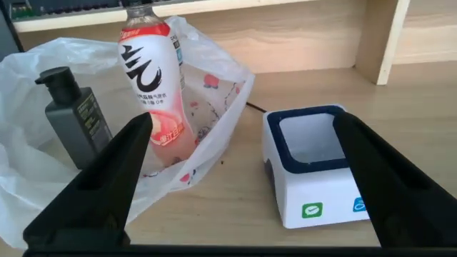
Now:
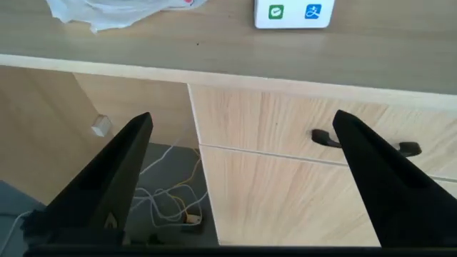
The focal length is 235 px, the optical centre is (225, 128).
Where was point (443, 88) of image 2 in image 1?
out of view
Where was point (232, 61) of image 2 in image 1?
out of view
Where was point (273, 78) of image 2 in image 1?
out of view
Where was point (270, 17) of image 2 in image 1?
[304, 216]
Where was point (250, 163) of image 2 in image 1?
out of view
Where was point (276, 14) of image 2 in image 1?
[313, 212]
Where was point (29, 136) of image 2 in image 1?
out of view
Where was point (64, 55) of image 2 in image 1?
out of view
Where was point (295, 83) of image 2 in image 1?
out of view
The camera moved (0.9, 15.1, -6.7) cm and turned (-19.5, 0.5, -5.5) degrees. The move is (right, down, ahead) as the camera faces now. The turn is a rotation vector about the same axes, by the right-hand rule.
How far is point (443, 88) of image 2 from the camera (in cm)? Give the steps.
In image 1: out of view, so can't triangulate
Depth ≈ 24.9 cm
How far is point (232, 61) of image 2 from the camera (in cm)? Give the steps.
In image 1: out of view, so can't triangulate
Depth ≈ 28.1 cm
